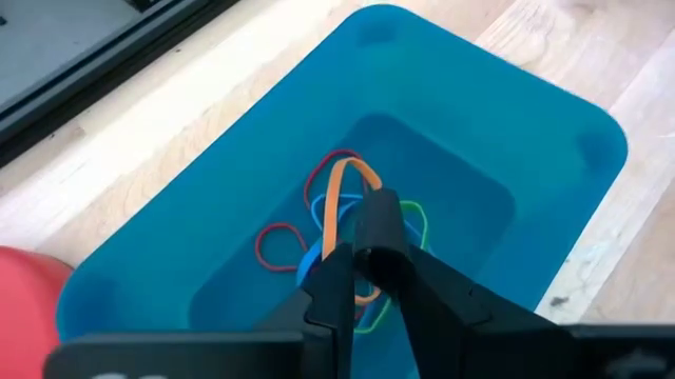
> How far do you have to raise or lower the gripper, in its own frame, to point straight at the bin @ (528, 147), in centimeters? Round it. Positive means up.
2
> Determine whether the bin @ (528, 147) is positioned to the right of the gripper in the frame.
yep
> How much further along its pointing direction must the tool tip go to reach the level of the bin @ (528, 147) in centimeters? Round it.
6
